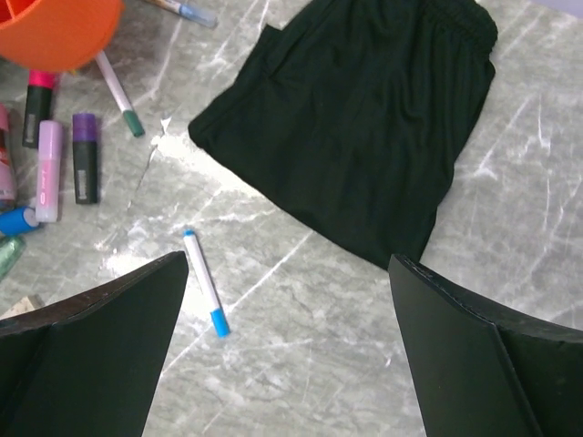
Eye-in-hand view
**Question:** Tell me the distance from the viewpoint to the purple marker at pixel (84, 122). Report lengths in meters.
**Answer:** 0.409 m.

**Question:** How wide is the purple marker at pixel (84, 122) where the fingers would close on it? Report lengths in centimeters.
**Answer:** 2.6 cm.

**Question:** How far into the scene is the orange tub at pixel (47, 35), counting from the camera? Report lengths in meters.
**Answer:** 0.305 m.

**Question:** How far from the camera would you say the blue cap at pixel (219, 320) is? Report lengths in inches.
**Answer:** 15.4 in.

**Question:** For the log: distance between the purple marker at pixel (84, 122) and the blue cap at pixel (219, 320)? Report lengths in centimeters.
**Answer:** 27.5 cm.

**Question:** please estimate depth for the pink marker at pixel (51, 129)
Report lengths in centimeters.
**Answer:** 41.1 cm.

